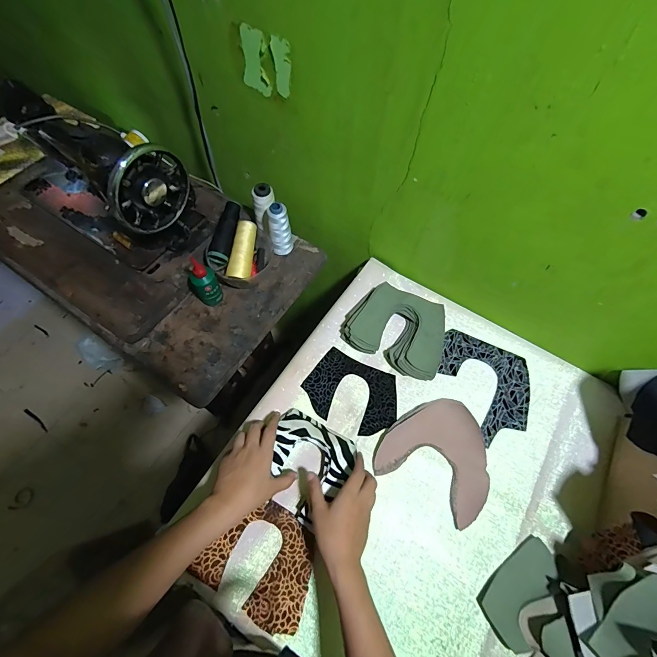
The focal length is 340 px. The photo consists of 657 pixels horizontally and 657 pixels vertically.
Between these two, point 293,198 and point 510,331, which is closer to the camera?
point 510,331

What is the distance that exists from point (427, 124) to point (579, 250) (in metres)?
0.258

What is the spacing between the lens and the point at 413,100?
0.422 meters

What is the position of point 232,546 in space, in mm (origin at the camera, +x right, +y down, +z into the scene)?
(-133, 303, 473)

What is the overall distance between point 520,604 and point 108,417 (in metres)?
1.311

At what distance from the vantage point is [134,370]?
4.271 feet

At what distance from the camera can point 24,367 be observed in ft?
4.307

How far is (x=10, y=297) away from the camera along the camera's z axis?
1.422 meters

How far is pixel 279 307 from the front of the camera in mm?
658

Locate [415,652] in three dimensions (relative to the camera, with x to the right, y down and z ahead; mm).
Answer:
(110, 411, 432)

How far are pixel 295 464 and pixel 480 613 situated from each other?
309 mm

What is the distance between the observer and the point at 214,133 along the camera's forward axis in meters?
0.682

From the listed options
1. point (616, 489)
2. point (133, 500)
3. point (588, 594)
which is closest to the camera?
point (588, 594)

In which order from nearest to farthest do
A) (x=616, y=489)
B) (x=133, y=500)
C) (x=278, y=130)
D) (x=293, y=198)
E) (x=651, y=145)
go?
(x=651, y=145) < (x=616, y=489) < (x=278, y=130) < (x=293, y=198) < (x=133, y=500)

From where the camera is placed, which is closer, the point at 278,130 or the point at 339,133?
the point at 339,133

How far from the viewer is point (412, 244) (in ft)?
1.957

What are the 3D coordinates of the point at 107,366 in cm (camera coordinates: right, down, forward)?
(-84.2, 14.4, 129.4)

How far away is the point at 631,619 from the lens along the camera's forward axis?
368 millimetres

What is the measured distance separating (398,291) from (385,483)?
1.050ft

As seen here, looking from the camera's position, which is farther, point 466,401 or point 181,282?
point 181,282

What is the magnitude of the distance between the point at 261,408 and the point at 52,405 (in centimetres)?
116.2

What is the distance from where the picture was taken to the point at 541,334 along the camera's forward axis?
583 millimetres

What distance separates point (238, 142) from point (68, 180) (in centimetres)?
37.8
